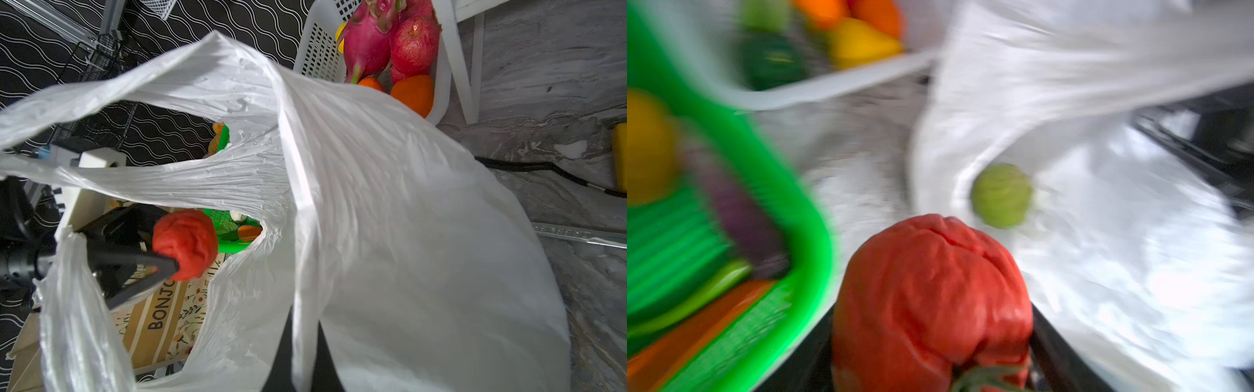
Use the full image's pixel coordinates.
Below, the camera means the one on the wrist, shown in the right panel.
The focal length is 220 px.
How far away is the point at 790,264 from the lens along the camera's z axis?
212 mm

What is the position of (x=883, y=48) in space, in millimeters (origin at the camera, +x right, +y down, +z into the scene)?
(-60, -149, 258)

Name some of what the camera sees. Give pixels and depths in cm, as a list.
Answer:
- round green vegetable (1002, 195): 32.2 cm
- red tomato (932, 288): 6.3 cm

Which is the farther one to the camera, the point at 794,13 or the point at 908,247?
the point at 794,13

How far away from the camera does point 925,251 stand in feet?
0.232

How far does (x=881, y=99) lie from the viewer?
0.331 meters

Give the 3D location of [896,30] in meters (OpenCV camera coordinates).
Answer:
(-0.051, -0.192, 0.294)

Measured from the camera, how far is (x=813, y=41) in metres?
0.267

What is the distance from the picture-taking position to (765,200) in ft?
0.640

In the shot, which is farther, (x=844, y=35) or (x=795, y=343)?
(x=844, y=35)

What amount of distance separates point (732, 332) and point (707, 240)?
0.084 metres

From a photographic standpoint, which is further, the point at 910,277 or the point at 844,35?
the point at 844,35

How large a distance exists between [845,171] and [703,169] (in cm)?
13.0

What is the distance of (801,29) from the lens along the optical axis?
0.856 feet

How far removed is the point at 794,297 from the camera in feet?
0.578

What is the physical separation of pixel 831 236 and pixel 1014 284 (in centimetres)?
16.3

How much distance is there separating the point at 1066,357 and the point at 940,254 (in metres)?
0.051

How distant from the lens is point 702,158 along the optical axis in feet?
0.671
